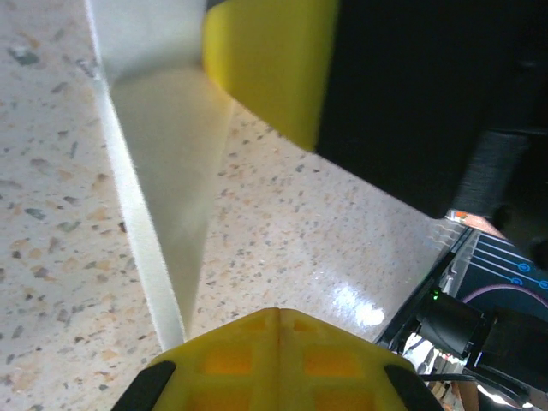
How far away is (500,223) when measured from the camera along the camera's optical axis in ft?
0.26

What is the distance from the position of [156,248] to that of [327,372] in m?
0.06

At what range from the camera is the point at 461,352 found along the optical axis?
1.190 feet

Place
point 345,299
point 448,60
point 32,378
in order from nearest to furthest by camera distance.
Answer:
point 448,60
point 32,378
point 345,299

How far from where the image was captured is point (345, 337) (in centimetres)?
7.3

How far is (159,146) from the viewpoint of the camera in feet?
0.28

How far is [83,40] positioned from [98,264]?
0.05 meters

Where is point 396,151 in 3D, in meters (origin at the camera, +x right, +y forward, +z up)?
(0.024, 0.066, 0.010)

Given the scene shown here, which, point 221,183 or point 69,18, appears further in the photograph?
point 221,183

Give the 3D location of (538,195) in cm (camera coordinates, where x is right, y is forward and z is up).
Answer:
(5.5, 6.8, 0.2)

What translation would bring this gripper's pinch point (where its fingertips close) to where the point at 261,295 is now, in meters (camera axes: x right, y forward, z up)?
(-0.007, 0.054, -0.006)

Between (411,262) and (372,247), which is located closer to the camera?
(372,247)

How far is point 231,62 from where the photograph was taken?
0.08m

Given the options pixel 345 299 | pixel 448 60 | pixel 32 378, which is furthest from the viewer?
pixel 345 299

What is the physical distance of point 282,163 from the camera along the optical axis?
0.12 m

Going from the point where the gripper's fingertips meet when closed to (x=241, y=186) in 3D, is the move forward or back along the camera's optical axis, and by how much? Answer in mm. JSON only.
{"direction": "forward", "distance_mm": 20}

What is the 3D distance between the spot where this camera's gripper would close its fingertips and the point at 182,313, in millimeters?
39

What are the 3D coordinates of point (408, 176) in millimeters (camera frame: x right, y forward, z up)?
(27, 68, 6)

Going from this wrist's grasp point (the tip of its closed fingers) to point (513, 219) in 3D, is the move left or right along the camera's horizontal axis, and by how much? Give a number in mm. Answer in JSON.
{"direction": "right", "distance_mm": 53}

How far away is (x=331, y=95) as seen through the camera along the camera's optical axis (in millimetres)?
64

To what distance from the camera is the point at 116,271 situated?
0.09m

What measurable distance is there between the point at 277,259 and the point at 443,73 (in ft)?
0.34

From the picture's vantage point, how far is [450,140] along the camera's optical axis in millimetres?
63

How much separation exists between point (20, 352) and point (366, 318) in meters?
0.25

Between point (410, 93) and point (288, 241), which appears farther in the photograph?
point (288, 241)

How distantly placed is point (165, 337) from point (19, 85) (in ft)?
0.28
